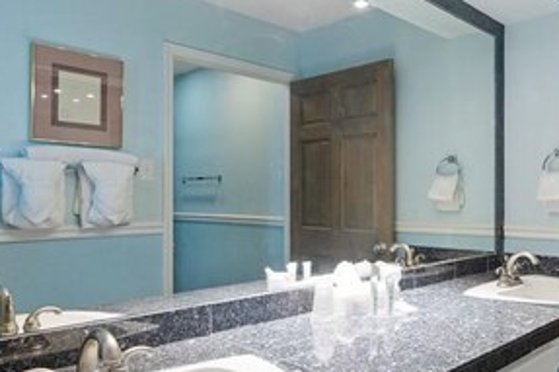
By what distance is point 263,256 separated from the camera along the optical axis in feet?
5.24

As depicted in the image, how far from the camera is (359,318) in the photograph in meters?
1.43

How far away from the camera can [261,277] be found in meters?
1.56

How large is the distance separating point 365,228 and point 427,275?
0.35m

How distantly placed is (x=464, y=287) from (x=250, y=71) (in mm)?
1149

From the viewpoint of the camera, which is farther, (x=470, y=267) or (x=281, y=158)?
(x=470, y=267)

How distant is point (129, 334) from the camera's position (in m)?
1.19

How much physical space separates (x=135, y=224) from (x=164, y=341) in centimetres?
29

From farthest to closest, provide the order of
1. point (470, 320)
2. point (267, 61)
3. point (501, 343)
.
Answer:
point (267, 61)
point (470, 320)
point (501, 343)

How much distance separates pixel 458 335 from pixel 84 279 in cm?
88

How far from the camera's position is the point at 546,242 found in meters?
2.15

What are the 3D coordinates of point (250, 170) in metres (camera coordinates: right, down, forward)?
(-0.08, -0.05, 1.62)

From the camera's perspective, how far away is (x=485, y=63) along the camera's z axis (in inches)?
89.6

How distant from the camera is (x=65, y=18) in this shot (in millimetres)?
1229

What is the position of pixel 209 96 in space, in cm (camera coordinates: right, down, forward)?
(-18, -25, 148)

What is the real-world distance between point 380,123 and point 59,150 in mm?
1189

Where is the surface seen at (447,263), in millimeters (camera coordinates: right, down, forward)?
(723, 335, 2090)

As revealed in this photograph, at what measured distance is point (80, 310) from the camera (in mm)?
1188

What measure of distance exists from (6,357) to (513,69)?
2.20 m

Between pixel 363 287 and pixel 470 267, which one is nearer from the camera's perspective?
pixel 363 287

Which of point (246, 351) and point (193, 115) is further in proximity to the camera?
point (193, 115)

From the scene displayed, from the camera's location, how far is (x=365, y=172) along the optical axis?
6.33 feet

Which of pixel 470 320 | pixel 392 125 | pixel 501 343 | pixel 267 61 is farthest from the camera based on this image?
pixel 392 125
